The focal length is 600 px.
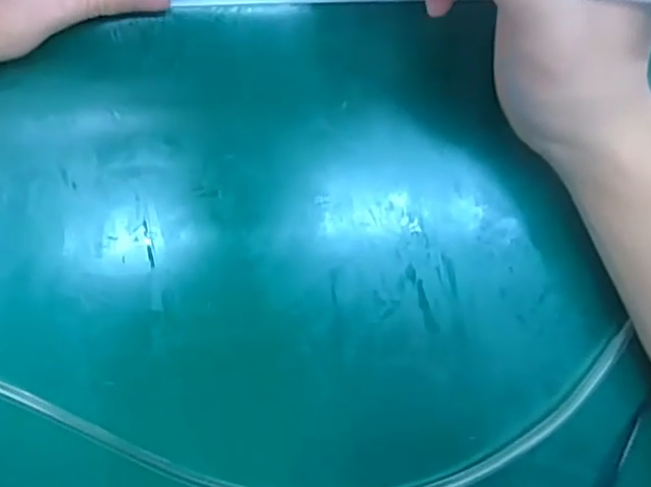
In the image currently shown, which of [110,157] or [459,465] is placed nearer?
[110,157]

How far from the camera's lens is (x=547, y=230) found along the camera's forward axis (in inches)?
11.70

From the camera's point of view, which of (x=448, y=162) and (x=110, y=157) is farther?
(x=448, y=162)

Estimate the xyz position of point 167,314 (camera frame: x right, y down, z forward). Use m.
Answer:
(-0.072, 0.033, 0.268)

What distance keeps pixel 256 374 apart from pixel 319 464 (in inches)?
1.97

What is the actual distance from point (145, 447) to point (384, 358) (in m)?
0.116

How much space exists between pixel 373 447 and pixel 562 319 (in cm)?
11.0

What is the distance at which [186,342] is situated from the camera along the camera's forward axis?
0.273 m

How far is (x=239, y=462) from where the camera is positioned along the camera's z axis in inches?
10.81

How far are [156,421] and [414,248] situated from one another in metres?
0.142

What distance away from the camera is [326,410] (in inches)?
11.06

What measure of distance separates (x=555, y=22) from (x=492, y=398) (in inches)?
6.91

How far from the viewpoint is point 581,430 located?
0.308 metres

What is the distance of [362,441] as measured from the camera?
0.930 feet

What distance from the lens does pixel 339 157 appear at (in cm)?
27.8

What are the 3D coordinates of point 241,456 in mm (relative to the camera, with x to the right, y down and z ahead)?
(-39, 97, 275)

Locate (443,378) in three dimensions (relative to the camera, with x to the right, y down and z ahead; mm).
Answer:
(54, 63, 292)

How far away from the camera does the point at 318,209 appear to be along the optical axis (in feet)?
0.916

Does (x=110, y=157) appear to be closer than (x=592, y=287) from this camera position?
Yes

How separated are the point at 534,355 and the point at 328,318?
0.102 metres

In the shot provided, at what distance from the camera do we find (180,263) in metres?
0.270
